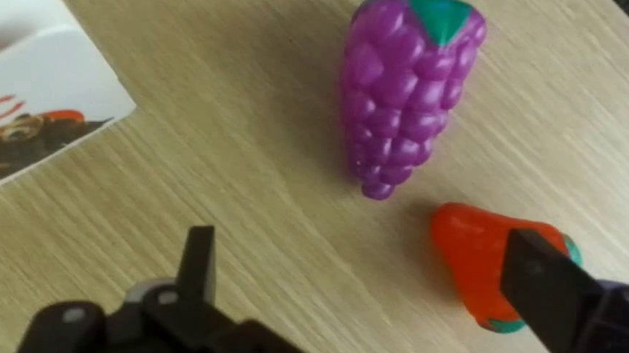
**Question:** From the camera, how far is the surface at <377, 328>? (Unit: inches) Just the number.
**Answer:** 8.7

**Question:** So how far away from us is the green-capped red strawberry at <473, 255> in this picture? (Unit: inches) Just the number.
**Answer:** 8.0

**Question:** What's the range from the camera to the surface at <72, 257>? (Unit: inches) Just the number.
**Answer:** 7.9

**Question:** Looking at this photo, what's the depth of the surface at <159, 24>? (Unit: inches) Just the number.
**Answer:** 8.2

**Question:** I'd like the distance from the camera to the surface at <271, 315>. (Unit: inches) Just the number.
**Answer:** 8.4

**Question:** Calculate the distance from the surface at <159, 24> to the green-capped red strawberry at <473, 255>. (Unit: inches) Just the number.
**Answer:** 5.9

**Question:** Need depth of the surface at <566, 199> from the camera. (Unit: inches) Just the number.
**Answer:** 9.3

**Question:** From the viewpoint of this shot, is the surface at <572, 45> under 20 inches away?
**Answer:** yes

